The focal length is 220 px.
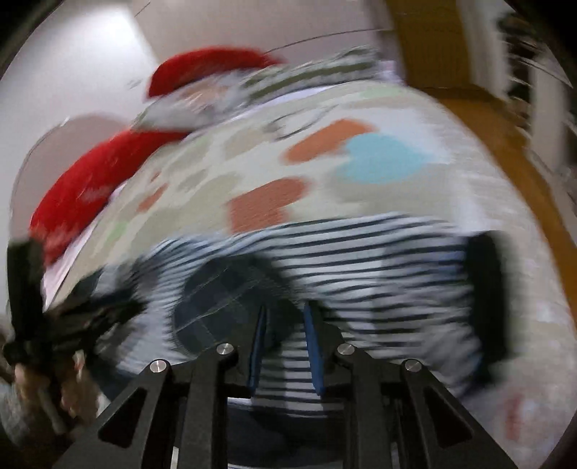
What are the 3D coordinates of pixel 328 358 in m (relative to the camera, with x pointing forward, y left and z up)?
(0.074, -0.016, -0.041)

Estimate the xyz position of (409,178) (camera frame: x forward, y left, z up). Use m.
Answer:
(0.163, -0.107, 0.061)

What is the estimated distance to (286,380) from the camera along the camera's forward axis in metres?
0.100

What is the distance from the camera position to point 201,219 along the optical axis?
0.241 meters

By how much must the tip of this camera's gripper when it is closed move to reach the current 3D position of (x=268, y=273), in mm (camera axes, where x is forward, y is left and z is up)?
(11, 12, 20)

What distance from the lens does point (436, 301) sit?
97 millimetres

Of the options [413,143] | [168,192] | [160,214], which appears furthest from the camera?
[168,192]

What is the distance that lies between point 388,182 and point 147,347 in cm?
25.1

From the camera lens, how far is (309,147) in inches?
9.79

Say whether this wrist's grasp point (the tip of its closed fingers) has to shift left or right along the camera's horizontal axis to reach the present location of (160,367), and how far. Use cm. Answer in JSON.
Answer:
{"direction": "left", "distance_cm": 4.6}

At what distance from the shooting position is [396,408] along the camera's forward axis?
56mm

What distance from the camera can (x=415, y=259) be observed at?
0.355 ft

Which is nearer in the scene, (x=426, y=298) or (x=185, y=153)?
(x=426, y=298)

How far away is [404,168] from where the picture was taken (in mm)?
171

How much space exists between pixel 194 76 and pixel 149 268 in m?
0.805

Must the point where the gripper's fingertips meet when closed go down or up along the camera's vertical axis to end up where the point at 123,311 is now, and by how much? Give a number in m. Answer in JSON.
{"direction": "down", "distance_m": 0.023}

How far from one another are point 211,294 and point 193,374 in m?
0.094

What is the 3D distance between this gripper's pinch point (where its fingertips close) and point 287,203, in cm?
10.2

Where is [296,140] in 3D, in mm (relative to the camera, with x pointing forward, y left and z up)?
(278, -16, 148)

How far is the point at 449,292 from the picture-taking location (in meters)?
0.096

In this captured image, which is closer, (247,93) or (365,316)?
(365,316)

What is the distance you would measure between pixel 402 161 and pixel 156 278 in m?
0.264

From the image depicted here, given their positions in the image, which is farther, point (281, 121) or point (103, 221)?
point (103, 221)

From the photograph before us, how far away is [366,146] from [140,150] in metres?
0.766

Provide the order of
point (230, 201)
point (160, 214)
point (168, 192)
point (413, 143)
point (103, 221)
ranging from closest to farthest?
point (413, 143), point (230, 201), point (160, 214), point (168, 192), point (103, 221)

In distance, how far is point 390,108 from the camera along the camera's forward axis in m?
0.248

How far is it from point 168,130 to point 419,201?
805 millimetres
